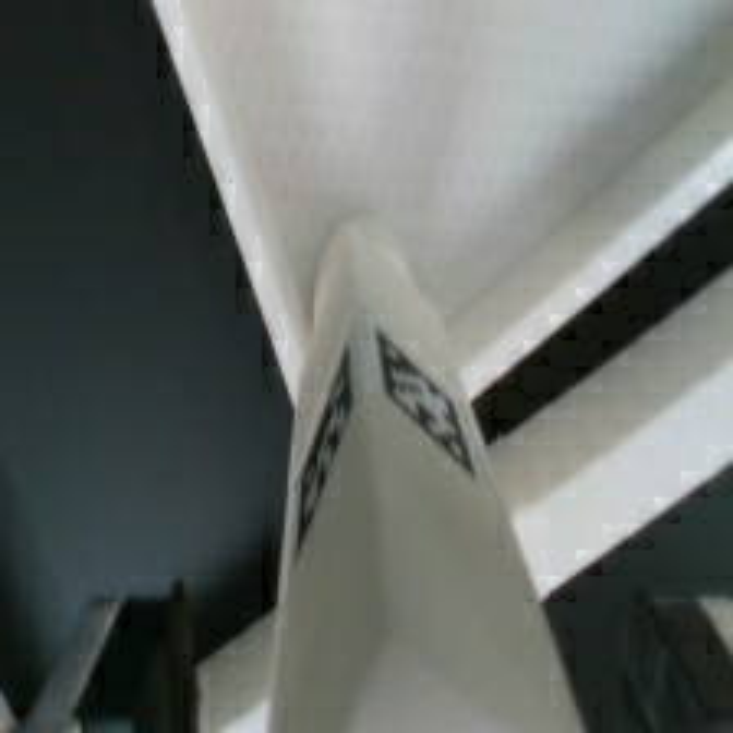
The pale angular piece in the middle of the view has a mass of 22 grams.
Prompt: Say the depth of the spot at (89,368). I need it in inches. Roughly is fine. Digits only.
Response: 7

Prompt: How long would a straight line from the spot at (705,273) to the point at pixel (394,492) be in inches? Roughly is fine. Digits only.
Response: 7

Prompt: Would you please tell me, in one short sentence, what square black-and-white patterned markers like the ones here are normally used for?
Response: They are normally used to help a camera identify an object and track its position and orientation.

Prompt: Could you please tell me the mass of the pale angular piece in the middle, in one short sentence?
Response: The pale angular piece has a mass of 22 grams.

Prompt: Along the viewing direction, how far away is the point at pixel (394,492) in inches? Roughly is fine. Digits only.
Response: 3

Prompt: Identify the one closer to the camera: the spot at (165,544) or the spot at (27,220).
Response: spot at (27,220)

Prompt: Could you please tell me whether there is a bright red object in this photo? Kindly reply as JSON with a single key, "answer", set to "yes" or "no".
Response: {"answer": "no"}

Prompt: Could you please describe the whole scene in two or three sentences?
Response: A pale, angular piece with patterned markers on two of its faces stretches up the middle of the view towards a large white panel with raised edges. Other white bars and a dark background are visible around it. Blurry dark gripper parts appear in the lower corners.

